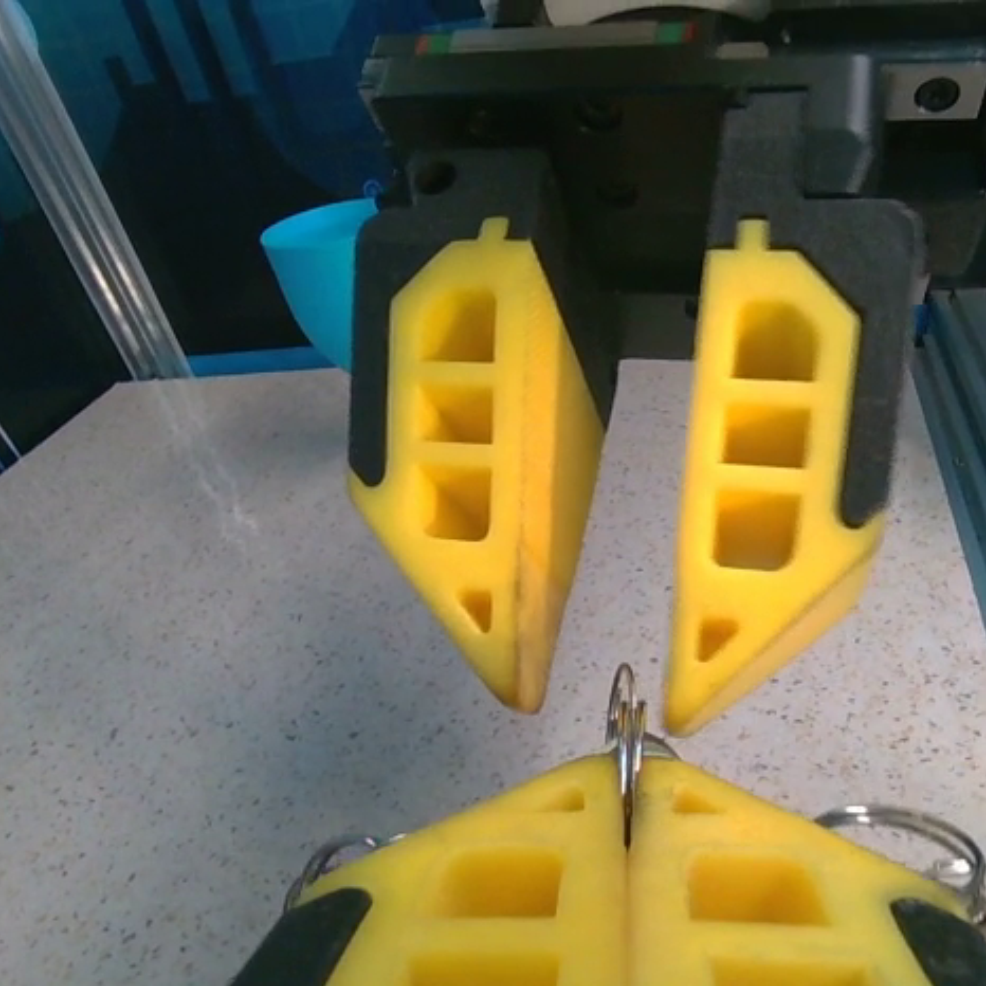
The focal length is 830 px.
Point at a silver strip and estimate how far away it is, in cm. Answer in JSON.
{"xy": [9, 72], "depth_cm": 65.4}
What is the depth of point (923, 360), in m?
0.59
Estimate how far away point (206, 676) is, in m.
0.43
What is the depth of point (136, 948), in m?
0.31
